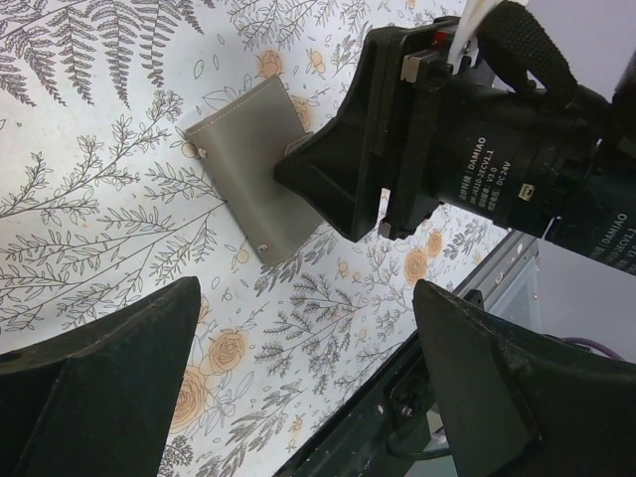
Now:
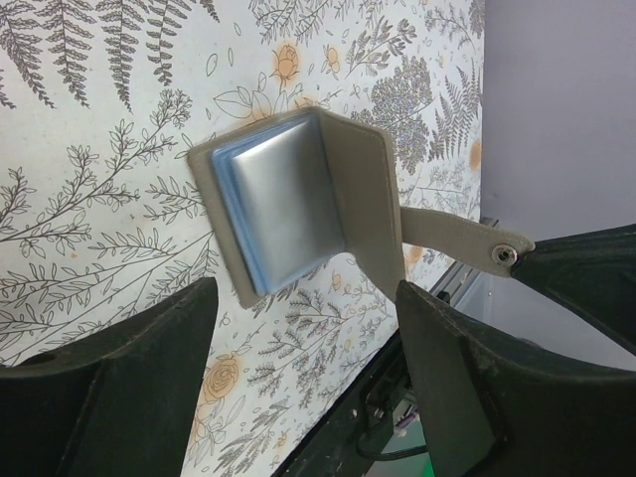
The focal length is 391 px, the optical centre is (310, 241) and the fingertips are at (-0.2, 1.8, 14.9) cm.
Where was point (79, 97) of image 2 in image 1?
[86, 97]
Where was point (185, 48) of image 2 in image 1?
[174, 56]
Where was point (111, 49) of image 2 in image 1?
[111, 59]
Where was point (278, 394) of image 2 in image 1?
[289, 375]
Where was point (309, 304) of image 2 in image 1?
[315, 288]
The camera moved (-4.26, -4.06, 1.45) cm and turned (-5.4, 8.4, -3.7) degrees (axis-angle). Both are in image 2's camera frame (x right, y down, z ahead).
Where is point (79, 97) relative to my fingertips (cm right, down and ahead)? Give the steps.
In image 1: (86, 97)
Lens distortion: small
Without the rotation = (86, 97) rotated by (5.4, -8.4, 3.7) degrees = (2, 17)
Parallax in y = 17 − 97 = -80 px
Pixels from centre = 17 − 241 = -224 px
Depth = (focal length × move down − pixels from centre × move ahead) ÷ parallax = (391 × (-4.06) − (-224) × 1.45) ÷ (-80) = (-1587.46 − (-324.8)) ÷ (-80) = -1262.66 ÷ (-80) = 15.8 cm
Right of the camera ≈ -9.5 cm
Down from the camera ≈ -5.9 cm
From the fingertips = (right, down, depth) − fingertips = (-9.5, -5.9, 15.8) − (-0.2, 1.8, 14.9) = (-9.3, -7.7, 0.9) cm
Between the fingers? no
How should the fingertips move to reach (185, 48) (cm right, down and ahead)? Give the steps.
In image 1: (174, 56)
Lens distortion: small
Without the rotation = (174, 56) rotated by (5.4, -8.4, 3.7) degrees = (111, -17)
Parallax in x = 111 − 185 = -74 px
Pixels from centre = 111 − 310 = -199 px
Depth = (focal length × move right − pixels from centre × move ahead) ÷ parallax = (391 × (-4.26) − (-199) × 1.45) ÷ (-74) = (-1665.66 − (-288.55)) ÷ (-74) = -1377.11 ÷ (-74) = 18.6 cm
Right of the camera = (x − centre x) × depth ÷ focal length = (185 − 310) × 18.6 ÷ 391 = -5.9 cm
Down from the camera = (y − centre y) × depth ÷ focal length = (48 − 241) × 18.6 ÷ 391 = -9.2 cm
From the fingertips = (right, down, depth) − fingertips = (-5.9, -9.2, 18.6) − (-0.2, 1.8, 14.9) = (-5.7, -11.0, 3.7) cm
Between the fingers? no
